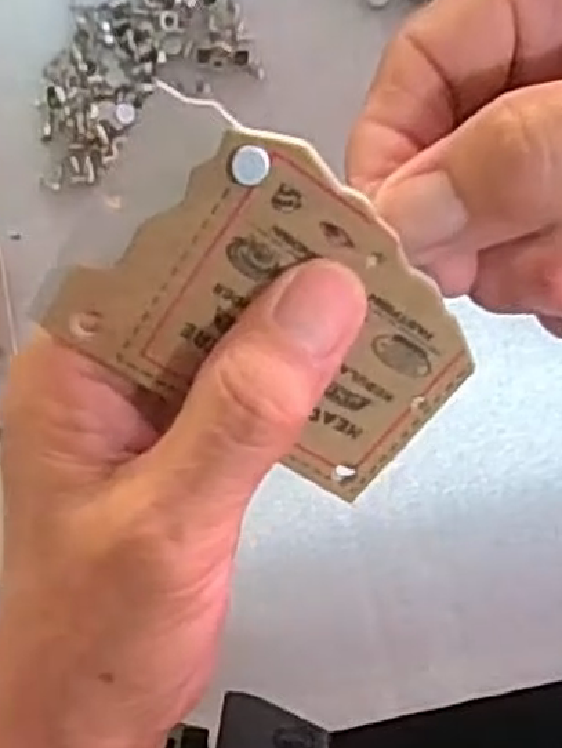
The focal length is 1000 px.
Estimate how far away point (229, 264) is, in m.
0.200
